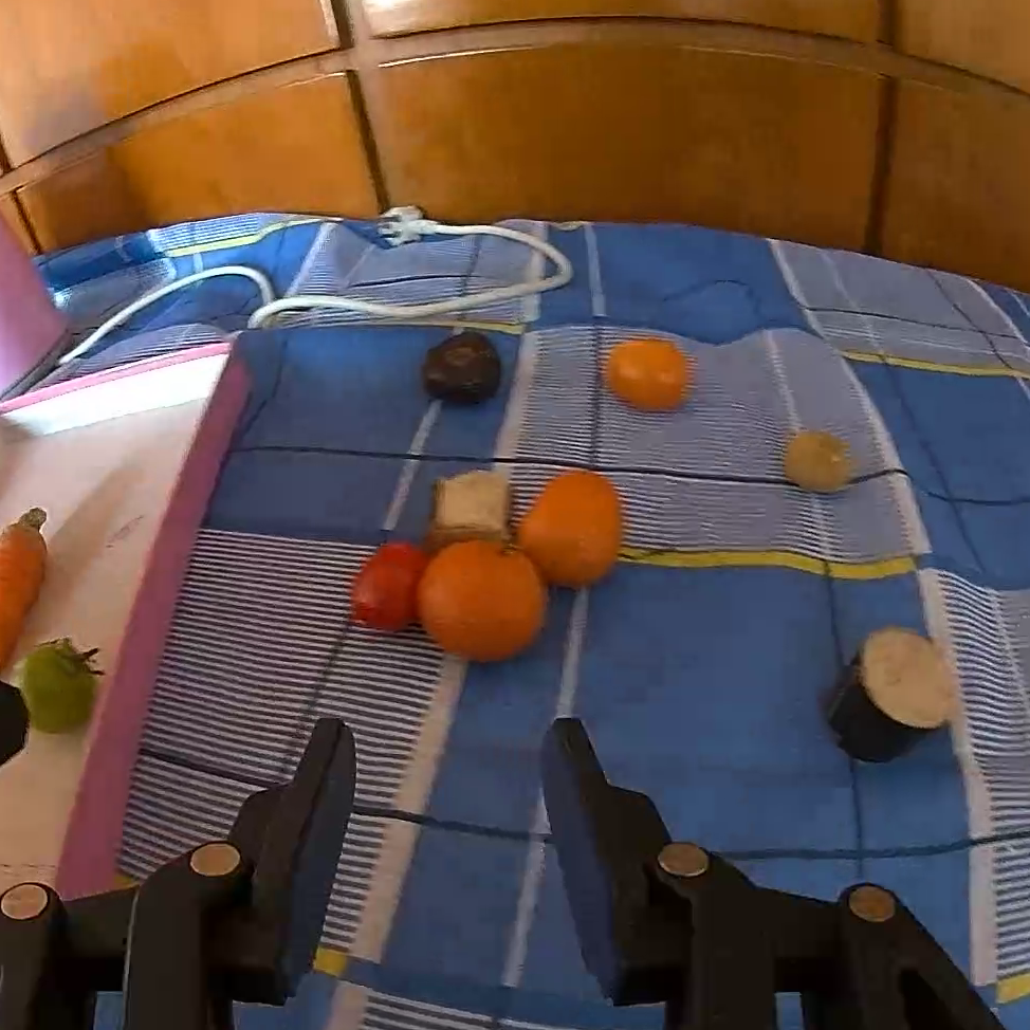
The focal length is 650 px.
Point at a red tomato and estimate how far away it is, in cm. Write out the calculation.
Position in the image: (387, 586)
Edges: (380, 631), (394, 543)
Span in the image = sqrt((394 - 380)^2 + (631 - 543)^2) = 89 px
True span: about 2.9 cm
Distance = focal length * true span / span in the image = 650 * 2.9 / 89 = 21.2 cm
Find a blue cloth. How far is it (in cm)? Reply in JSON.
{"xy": [989, 417], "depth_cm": 24.3}
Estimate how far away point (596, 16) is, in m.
0.311
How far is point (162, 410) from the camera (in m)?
0.332
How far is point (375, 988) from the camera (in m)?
0.139
